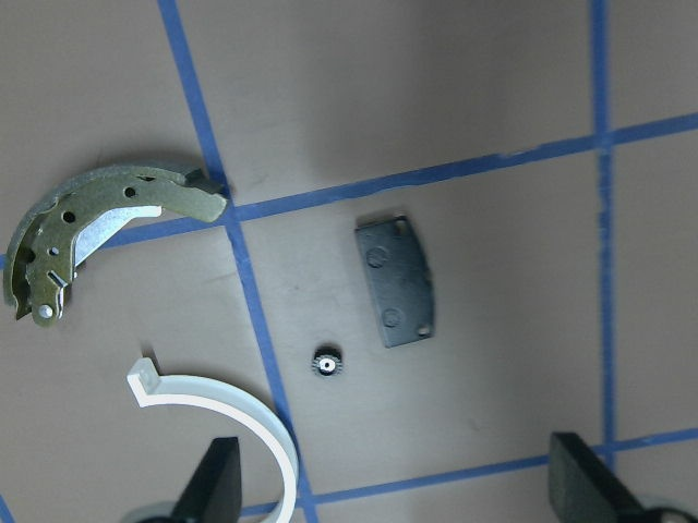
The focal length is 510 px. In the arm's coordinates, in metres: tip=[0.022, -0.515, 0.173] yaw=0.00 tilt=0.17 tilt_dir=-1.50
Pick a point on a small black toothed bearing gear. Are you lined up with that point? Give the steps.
Small black toothed bearing gear: at (328, 364)
Spot straight below the gripper: (368, 276)
Error right in the picture ≈ -0.028 m
Error up in the picture ≈ -0.068 m
Picture right, in the arm's axes = (cos(yaw), sin(yaw)) = (cos(0.00), sin(0.00)) = (1.000, 0.000)
Picture up, in the arm's axes = (-sin(yaw), cos(yaw)) = (0.000, 1.000)
Move = error right × picture right + error up × picture up = -0.028 × (1.000, 0.000) + (-0.068) × (0.000, 1.000) = (-0.028, -0.068) m
New position = tip + move = (0.022, -0.515) + (-0.028, -0.068) = (-0.006, -0.583) m
Length of the move = √((-0.028)² + (-0.068)²) = 0.074 m
Lined up (within 0.02 m)? 0.074 ≥ 0.02, so no
